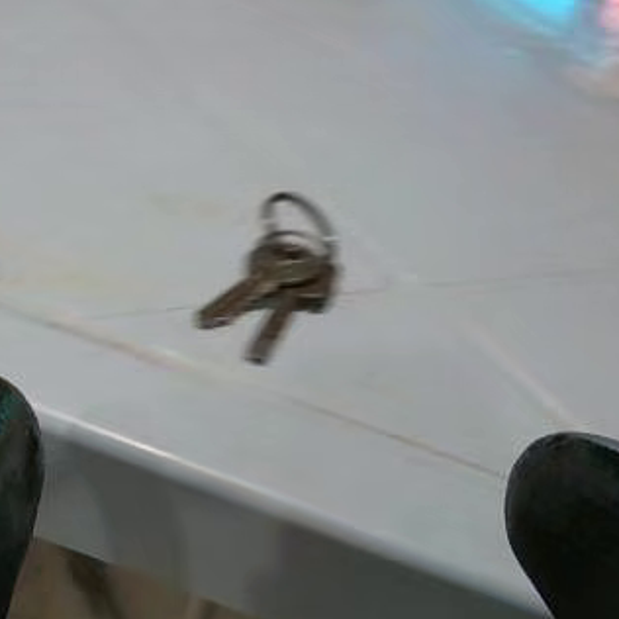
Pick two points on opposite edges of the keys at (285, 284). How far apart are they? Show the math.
Real size ≈ 2.6 cm
Edge pixels: (246, 261), (325, 309)
Apparent size = √((325 - 246)² + (309 - 261)²) = 92 px
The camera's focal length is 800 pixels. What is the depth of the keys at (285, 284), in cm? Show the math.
Depth = focal length · real size / apparent size = 800 · 2.6 / 92 = 22.6 cm
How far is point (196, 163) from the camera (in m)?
0.263
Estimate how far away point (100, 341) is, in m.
0.189
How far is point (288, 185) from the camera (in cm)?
26.8
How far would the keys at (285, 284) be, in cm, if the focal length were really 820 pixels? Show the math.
Depth = focal length · real size / apparent size = 820 · 2.6 / 92 = 23.2 cm
